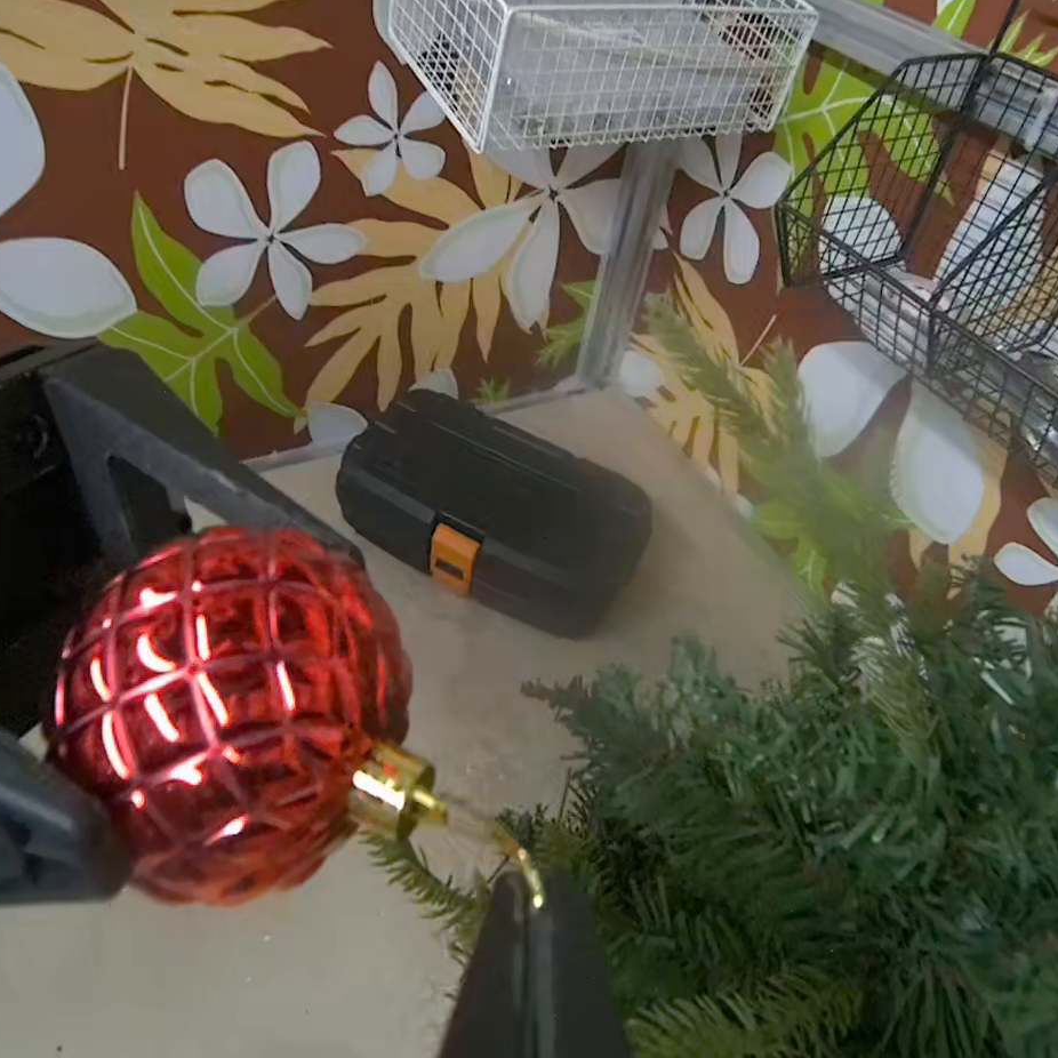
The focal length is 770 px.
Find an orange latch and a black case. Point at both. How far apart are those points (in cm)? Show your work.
Orange latch: at (451, 546), depth ≈ 58.8 cm
Black case: at (443, 465), depth ≈ 62.7 cm
Gap across the image ≈ 5.9 cm
Depth gap = 62.7 - 58.8 = 3.9 cm
Straight-line distance = √(gap across the image² + depth gap²) = √(5.9² + 3.9²) = 7.1 cm
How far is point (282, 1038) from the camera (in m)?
0.402
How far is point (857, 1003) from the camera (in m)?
0.198
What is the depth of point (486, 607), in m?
0.618
